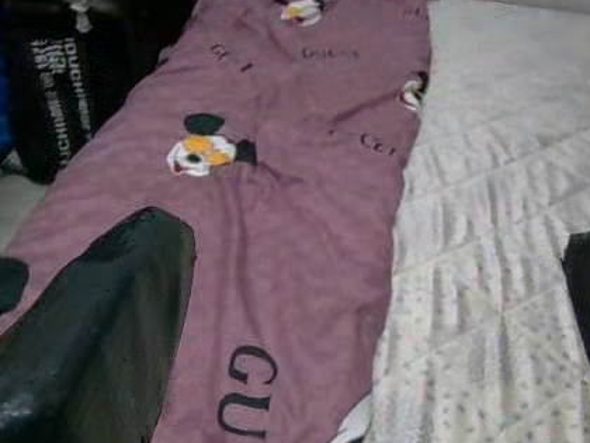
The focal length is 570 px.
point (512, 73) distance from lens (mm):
972
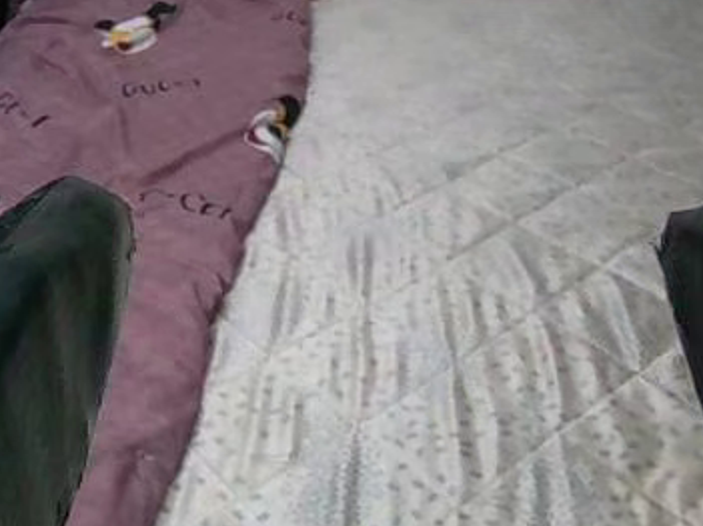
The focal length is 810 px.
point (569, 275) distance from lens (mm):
725
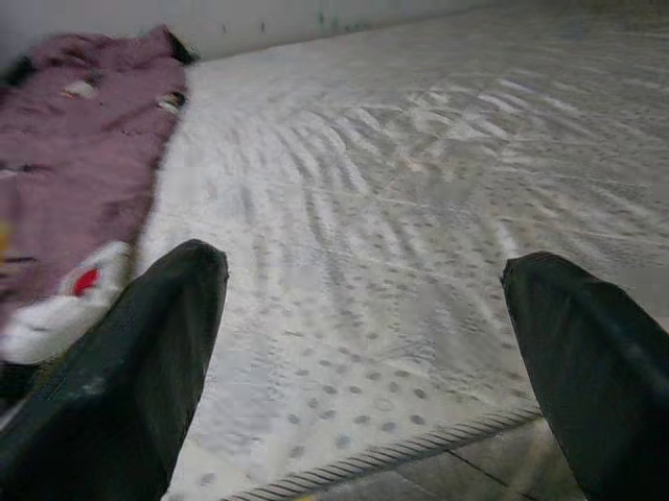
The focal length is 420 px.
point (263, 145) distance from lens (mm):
652
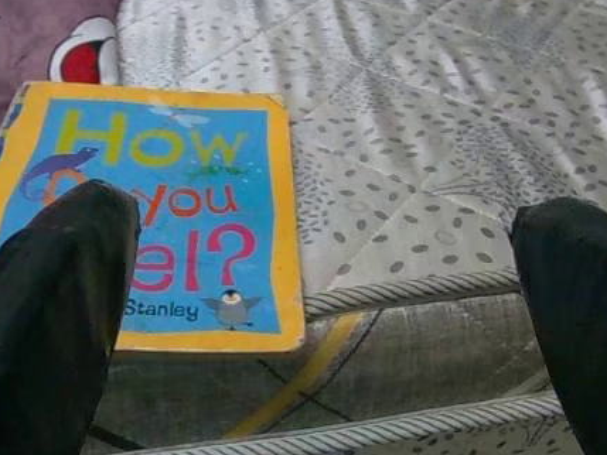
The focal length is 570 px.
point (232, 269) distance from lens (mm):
278
